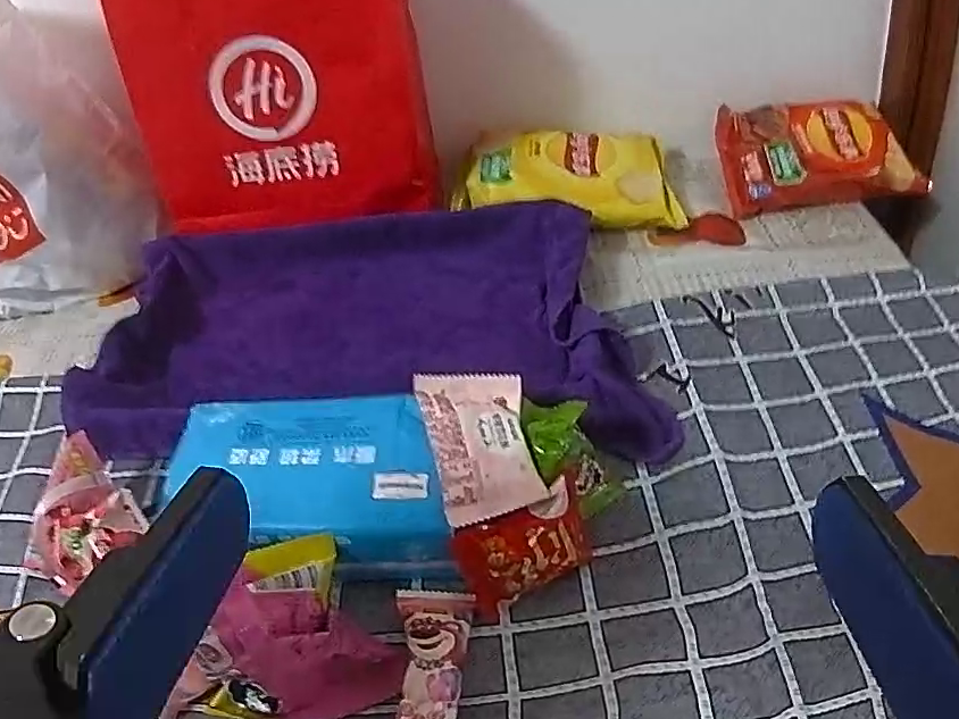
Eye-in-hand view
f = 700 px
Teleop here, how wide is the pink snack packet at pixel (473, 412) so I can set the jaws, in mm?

43mm.

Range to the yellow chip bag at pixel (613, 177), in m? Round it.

0.57m.

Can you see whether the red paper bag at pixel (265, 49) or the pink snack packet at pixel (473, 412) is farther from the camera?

The red paper bag.

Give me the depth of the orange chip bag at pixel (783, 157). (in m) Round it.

0.59m.

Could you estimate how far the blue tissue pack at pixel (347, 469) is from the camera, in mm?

322mm.

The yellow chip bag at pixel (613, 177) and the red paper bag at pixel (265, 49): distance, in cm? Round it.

30cm.

